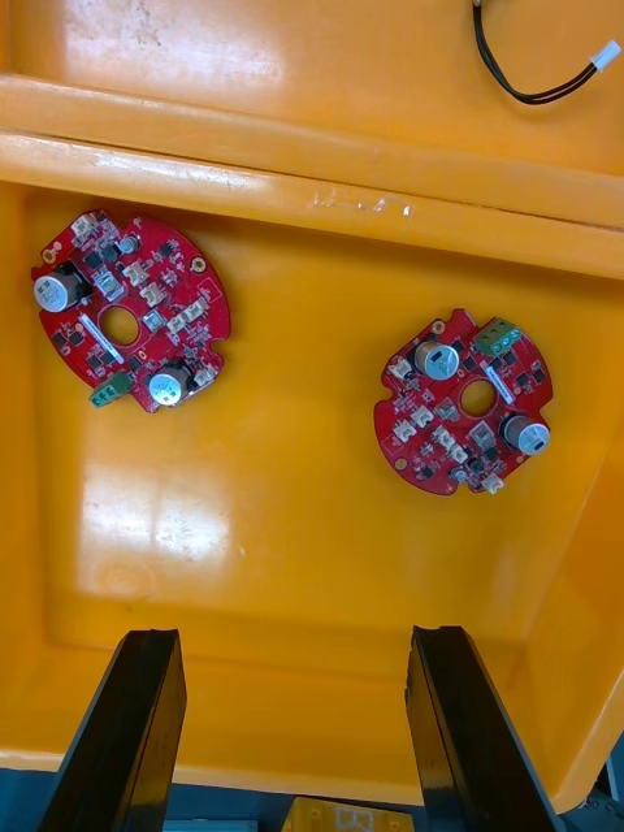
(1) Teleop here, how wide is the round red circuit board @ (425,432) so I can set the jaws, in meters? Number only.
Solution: 0.090
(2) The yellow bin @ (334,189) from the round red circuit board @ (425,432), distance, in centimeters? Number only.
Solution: 13.0
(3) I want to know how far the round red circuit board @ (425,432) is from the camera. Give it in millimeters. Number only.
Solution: 251
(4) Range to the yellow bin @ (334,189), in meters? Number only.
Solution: 0.164
